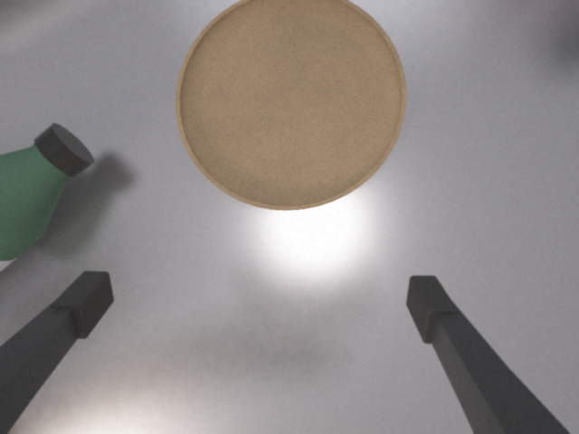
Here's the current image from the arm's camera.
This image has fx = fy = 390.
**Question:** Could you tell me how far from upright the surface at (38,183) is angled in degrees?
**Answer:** 36

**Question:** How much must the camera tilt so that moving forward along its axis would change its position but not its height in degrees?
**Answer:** 83

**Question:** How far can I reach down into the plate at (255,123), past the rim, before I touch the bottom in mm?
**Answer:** 9

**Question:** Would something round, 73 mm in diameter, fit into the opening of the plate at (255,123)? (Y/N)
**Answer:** Y.

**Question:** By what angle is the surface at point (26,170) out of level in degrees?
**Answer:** 28

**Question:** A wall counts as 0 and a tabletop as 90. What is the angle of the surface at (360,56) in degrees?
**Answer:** 90

